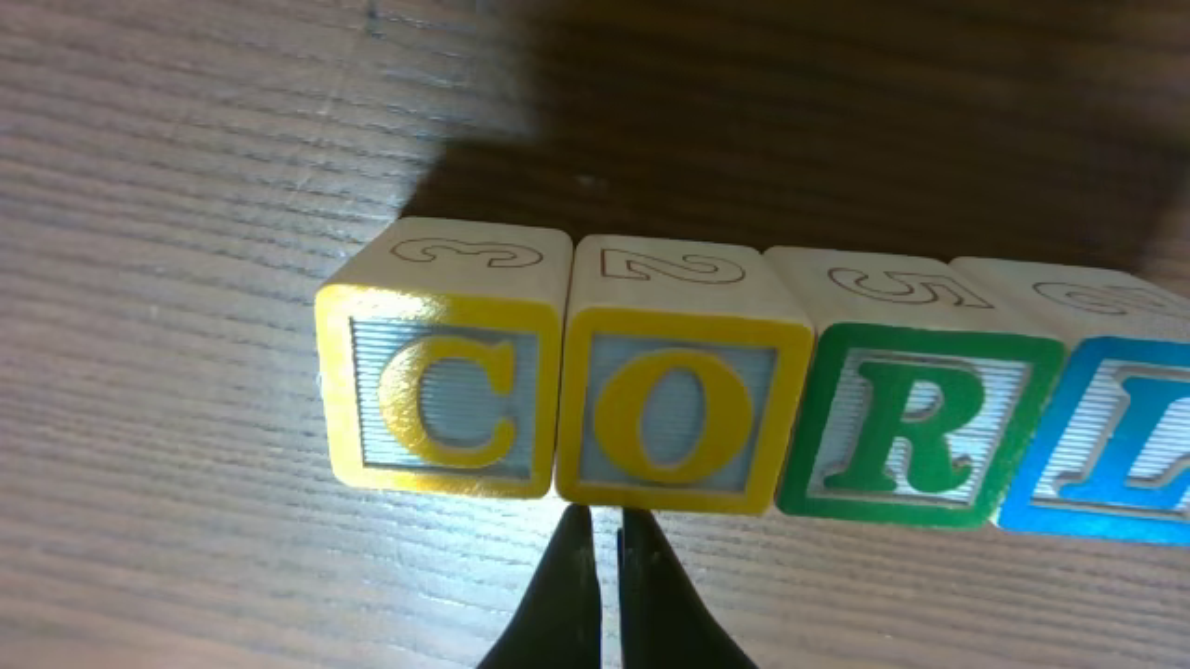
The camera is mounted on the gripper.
**Question:** For a person standing opposite the camera and facing it, which side of the wooden letter block located at (439, 307) is the separate green-bordered cube located at (923, 402) on from their point of view, right or left?
(A) left
(B) right
**Answer:** (A)

**Question:** Sweeping the separate green-bordered cube located at (923, 402) farther from the wooden letter block located at (439, 307): fingers go on which side of the separate green-bordered cube located at (923, 402), right or left, in the camera view?
(A) right
(B) left
**Answer:** (B)

